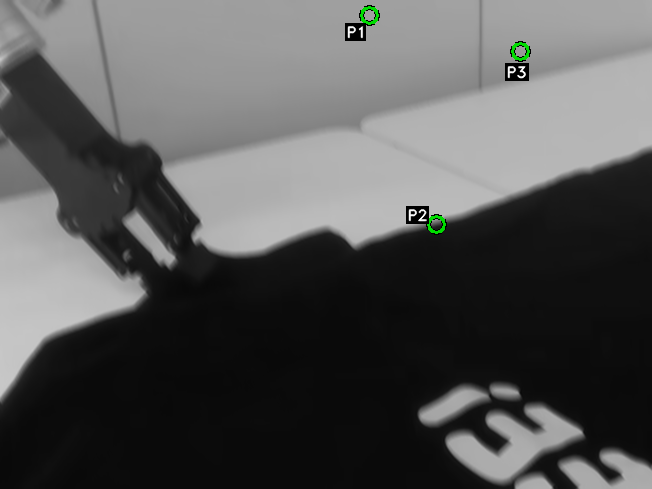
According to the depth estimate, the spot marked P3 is 0.964m from the camera.
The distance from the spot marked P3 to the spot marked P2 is 0.449m.
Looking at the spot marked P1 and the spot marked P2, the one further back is the spot marked P1.
